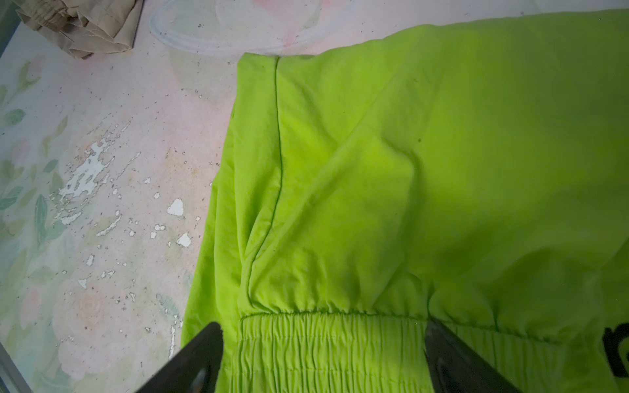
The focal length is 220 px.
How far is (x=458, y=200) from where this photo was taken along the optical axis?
146 mm

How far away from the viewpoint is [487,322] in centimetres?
13.0

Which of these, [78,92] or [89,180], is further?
[78,92]

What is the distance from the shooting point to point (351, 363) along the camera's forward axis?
0.137m

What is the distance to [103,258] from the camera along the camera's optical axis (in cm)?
24.9

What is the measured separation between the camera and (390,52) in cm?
17.8

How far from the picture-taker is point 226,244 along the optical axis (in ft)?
0.590

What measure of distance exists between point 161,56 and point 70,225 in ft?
0.735

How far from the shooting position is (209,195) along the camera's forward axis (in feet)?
0.743

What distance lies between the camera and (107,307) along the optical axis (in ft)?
0.777

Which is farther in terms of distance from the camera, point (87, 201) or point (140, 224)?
point (87, 201)

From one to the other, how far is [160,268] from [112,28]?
11.88 inches

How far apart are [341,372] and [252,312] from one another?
0.068 meters

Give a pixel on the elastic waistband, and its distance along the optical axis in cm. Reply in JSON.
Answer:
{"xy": [326, 344], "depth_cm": 14.1}

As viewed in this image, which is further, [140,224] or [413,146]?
[140,224]

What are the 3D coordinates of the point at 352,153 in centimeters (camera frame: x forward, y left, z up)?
(16.1, -2.4, 3.4)

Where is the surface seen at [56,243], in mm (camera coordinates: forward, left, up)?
(271, 322, -45)

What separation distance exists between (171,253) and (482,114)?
293 mm
